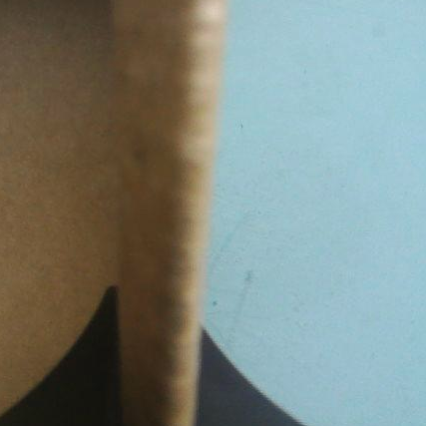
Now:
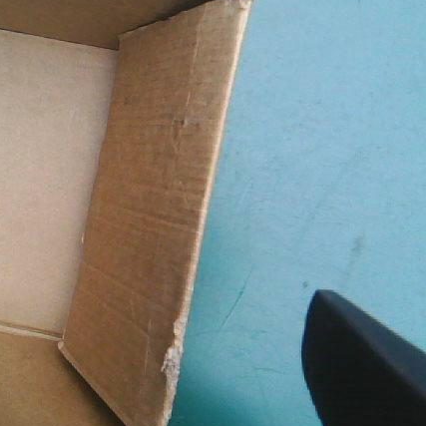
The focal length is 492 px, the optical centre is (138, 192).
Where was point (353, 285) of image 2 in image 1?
[247, 303]
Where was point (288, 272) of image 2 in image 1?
[203, 294]
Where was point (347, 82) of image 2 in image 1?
[236, 172]
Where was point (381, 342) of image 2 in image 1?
on the gripper
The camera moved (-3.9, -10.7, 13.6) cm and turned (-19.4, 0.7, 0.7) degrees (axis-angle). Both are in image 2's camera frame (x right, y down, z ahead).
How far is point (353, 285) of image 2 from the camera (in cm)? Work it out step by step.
In image 1: (247, 303)
Lens distortion: small
With the camera's turn undone = (247, 303) rotated by (19.4, -0.7, -0.7) degrees = (239, 133)
Shift in y = 133 - 285 = -152 px
Pixels from centre = 133 - 192 = -59 px
Depth = (focal length × move down - pixels from centre × move ahead) / shift = (492 × (-10.7) - (-59) × 13.6) / (-152) = (-5264.4 - (-802.4)) / (-152) = -4462 / (-152) = 29.4 cm
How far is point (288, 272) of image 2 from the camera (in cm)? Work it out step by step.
In image 1: (203, 294)
Lens distortion: small
With the camera's turn undone = (203, 294) rotated by (19.4, -0.7, -0.7) degrees = (196, 125)
Shift in y = 125 - 272 = -147 px
Pixels from centre = 125 - 192 = -67 px
Depth = (focal length × move down - pixels from centre × move ahead) / shift = (492 × (-10.7) - (-67) × 13.6) / (-147) = (-5264.4 - (-911.2)) / (-147) = -4353.2 / (-147) = 29.6 cm
